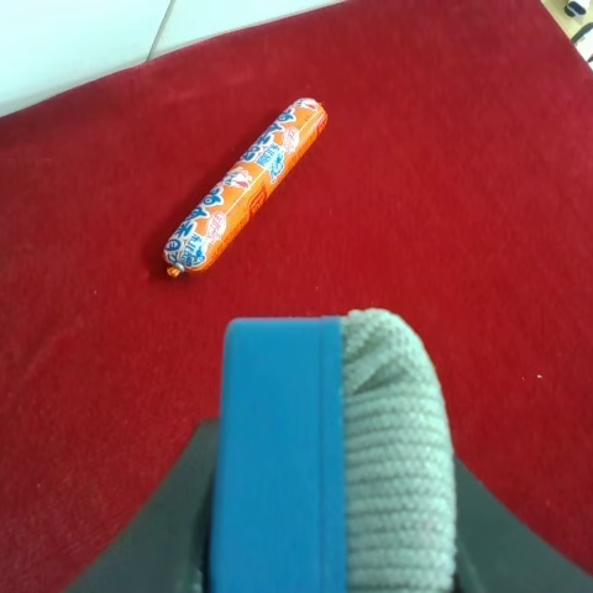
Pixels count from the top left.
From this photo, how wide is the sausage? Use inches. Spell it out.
one inch

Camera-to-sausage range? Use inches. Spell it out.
eighteen inches

